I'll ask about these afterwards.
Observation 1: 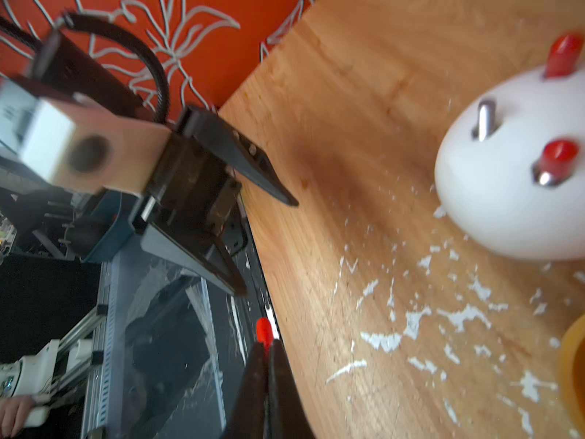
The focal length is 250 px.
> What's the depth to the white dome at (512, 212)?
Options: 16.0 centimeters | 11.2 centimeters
16.0 centimeters
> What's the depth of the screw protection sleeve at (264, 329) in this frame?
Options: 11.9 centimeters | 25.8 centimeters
11.9 centimeters
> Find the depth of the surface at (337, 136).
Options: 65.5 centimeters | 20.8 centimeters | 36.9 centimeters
36.9 centimeters
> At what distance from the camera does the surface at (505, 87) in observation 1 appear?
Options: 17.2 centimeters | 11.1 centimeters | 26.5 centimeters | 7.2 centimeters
17.2 centimeters
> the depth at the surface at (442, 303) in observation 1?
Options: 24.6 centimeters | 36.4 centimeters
24.6 centimeters
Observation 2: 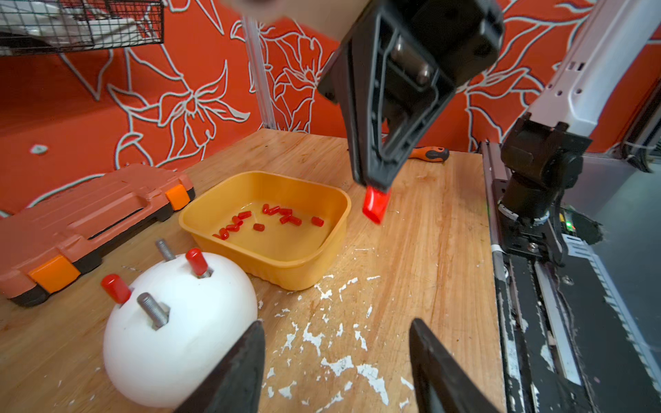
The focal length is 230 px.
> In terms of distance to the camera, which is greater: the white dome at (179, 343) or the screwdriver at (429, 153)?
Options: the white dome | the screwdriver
the screwdriver
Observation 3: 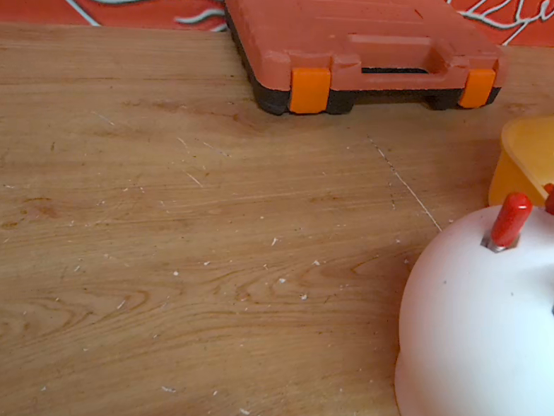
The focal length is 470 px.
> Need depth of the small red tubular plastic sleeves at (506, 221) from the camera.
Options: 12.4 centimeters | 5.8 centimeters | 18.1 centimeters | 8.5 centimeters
18.1 centimeters
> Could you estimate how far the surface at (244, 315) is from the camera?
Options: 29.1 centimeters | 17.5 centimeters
29.1 centimeters
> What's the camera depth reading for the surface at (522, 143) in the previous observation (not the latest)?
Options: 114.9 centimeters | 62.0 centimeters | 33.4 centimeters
33.4 centimeters
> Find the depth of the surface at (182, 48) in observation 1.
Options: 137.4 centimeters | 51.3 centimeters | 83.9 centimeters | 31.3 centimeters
51.3 centimeters
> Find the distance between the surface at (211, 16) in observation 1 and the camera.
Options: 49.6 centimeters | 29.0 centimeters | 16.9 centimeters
49.6 centimeters
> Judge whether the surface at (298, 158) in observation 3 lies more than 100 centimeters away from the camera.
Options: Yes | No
No
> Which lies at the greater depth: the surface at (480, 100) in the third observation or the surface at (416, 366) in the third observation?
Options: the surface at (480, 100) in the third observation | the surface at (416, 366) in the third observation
the surface at (480, 100) in the third observation
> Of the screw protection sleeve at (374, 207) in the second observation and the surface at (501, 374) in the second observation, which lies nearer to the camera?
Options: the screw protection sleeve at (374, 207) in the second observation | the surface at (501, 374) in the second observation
the screw protection sleeve at (374, 207) in the second observation
